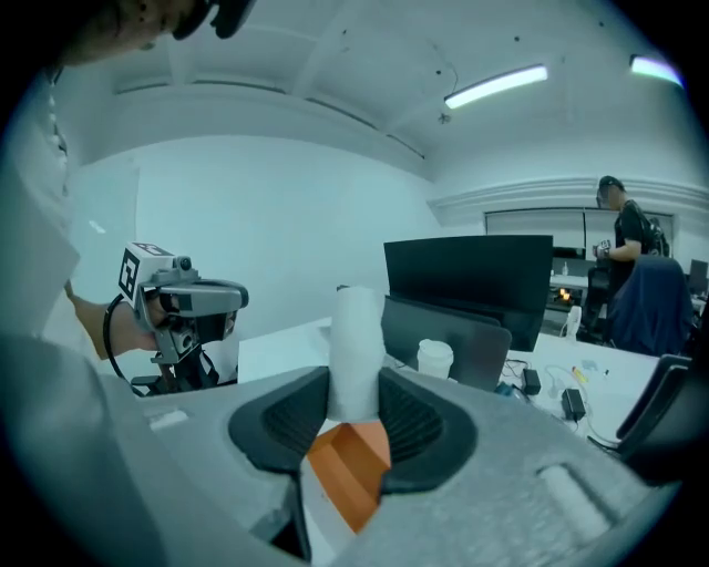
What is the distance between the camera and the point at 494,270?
About 0.43 m.

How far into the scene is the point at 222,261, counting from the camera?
1.27 m or so.

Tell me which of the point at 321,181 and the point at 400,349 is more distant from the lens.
The point at 321,181.

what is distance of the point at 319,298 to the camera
Somewhere near 1.87 m.

